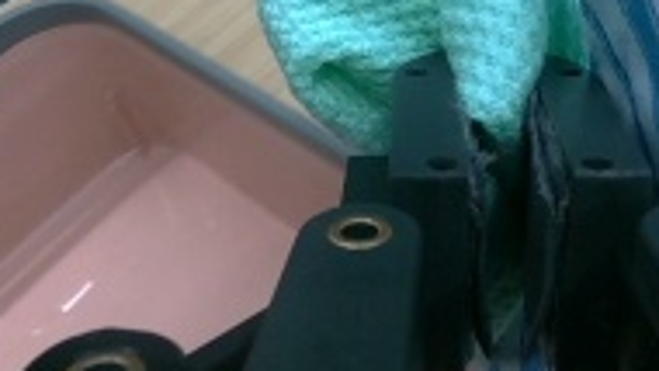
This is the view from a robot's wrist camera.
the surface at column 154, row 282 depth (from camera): 319 millimeters
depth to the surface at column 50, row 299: 327 millimeters
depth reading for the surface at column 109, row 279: 325 millimeters
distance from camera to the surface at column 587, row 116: 88 millimeters
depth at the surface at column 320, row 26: 113 millimeters
